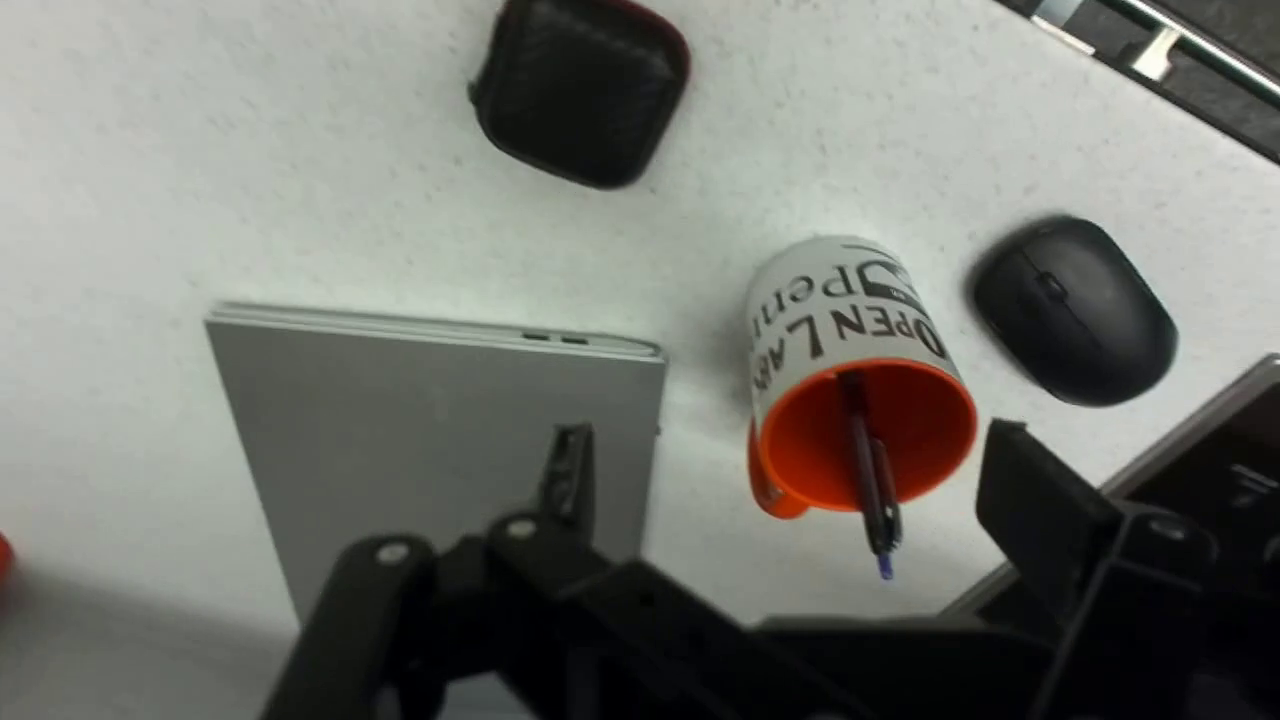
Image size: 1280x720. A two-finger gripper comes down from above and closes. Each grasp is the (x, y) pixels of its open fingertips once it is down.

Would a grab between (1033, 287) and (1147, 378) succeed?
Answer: No

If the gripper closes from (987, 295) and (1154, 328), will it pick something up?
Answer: No

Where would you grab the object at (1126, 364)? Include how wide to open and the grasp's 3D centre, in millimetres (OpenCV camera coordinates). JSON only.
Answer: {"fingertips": [[993, 361], [1160, 259]], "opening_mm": 83, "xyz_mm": [207, -24, 354]}

